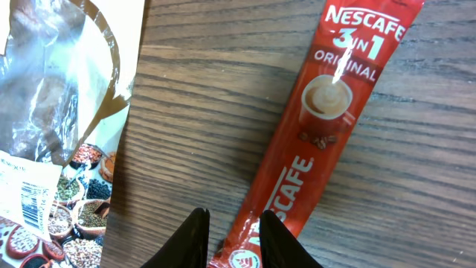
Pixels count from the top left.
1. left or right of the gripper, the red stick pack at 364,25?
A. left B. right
B
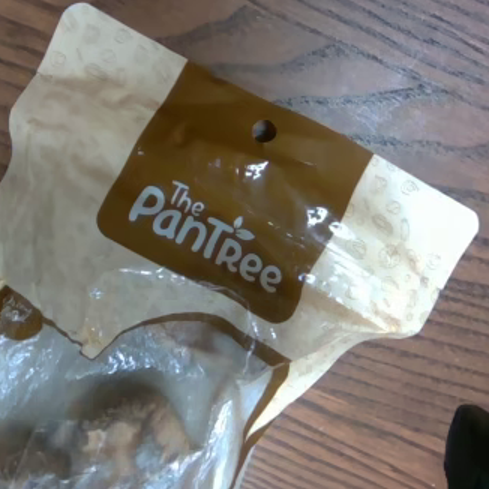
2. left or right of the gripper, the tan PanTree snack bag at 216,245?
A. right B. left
A
